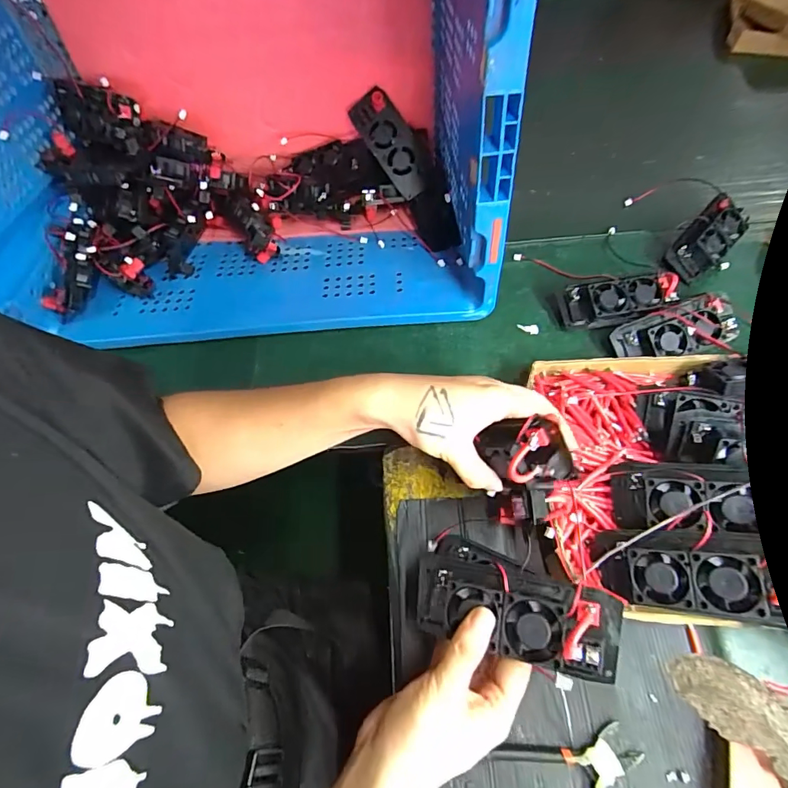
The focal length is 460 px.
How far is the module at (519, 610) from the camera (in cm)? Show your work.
Edges: (417, 585), (619, 643)
Physical size ≈ 15.0 cm
Apparent size = √((619 - 417)² + (643 - 585)²) = 210 px
Depth = focal length × physical size / apparent size = 460 × 15.0 / 210 = 32.9 cm
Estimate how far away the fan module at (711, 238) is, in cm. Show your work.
Edges: (739, 207), (675, 273)
Physical size ≈ 11.5 cm
Apparent size = √((739 - 675)² + (273 - 207)²) = 92 px
Depth = focal length × physical size / apparent size = 460 × 11.5 / 92 = 57.5 cm
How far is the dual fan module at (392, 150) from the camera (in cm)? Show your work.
Edges: (360, 97), (423, 191)
Physical size ≈ 15.3 cm
Apparent size = √((423 - 360)² + (191 - 97)²) = 113 px
Depth = focal length × physical size / apparent size = 460 × 15.3 / 113 = 62.3 cm
